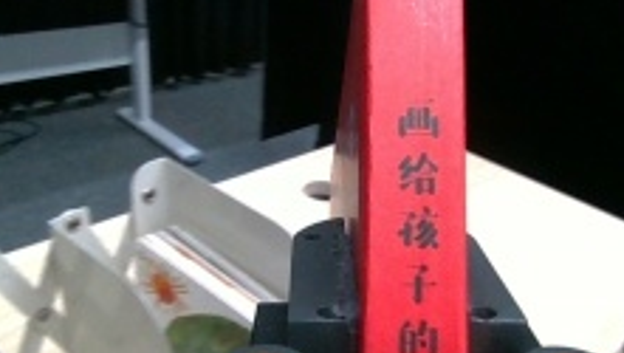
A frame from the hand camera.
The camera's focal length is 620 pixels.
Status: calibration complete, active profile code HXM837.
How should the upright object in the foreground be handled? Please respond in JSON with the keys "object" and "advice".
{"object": "red book-like item", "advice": "Grip it firmly but gently by its flat sides, keep it upright, and avoid scratching the cover."}
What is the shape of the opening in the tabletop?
Round or oval
Camera-to-spot at pixel (80, 314) range in cm? No need to be exact. Don't use digits.
thirty-five centimetres
I want to know how far the point at (416, 120) is from the camera. [cm] No need to be exact. Don't use digits.
seven centimetres
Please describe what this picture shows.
A red book-like object with dark Chinese characters along its narrow side stands between black gripper parts, with a white holder containing illustrated items on a pale table beside it.
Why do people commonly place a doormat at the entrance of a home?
A doormat allows people to wipe dirt and moisture from their shoes before entering.
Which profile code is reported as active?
The active profile code is HXM837.
Is the point at (18, 103) nearer the camera than the point at (12, 210), or is it the reverse?
the point at (12, 210)
